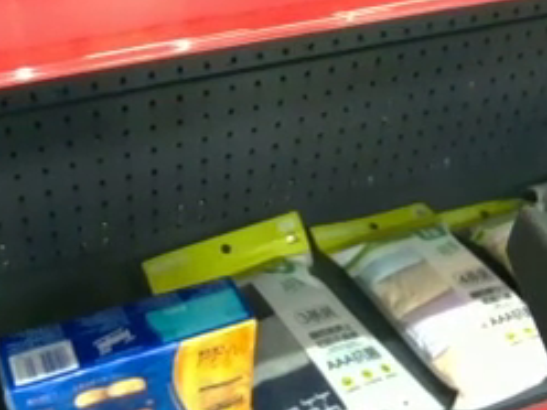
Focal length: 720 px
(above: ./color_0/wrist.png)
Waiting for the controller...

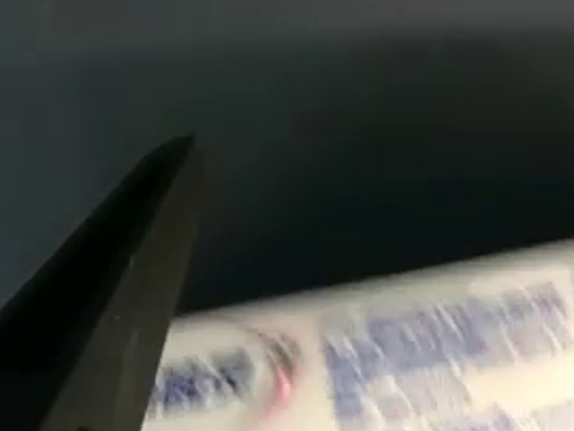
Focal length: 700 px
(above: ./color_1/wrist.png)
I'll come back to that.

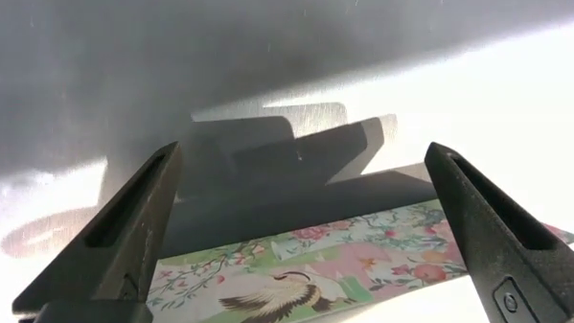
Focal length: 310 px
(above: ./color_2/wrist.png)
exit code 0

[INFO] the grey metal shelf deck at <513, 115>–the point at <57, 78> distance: 208 millimetres
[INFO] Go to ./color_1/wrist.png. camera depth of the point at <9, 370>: 85 millimetres
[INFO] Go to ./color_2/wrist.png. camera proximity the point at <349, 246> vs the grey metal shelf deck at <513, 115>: the point at <349, 246>
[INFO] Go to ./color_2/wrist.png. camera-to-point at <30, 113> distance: 118 millimetres
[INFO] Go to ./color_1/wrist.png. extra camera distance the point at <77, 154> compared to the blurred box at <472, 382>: 64 millimetres
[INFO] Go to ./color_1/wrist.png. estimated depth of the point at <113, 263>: 98 millimetres
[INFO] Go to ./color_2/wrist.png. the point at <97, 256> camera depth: 72 millimetres
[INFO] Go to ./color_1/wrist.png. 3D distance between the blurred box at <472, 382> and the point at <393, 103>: 104 millimetres
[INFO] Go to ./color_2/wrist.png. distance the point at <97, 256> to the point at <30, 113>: 82 millimetres
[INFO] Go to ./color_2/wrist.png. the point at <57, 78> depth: 118 millimetres
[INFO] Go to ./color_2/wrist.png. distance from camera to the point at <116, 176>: 128 millimetres
